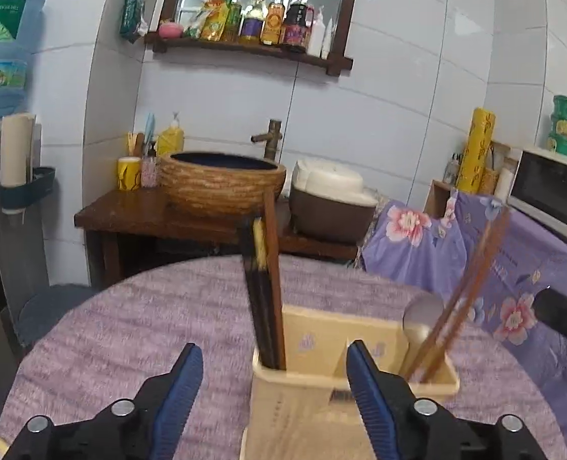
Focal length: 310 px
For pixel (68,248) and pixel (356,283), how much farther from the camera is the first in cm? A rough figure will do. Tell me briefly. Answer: 19cm.
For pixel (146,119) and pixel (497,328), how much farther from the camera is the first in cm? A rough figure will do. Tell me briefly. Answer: 35cm.
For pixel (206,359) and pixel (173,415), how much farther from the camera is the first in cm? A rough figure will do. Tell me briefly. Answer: 28cm.
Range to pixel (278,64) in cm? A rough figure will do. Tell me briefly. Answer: Approximately 107cm.
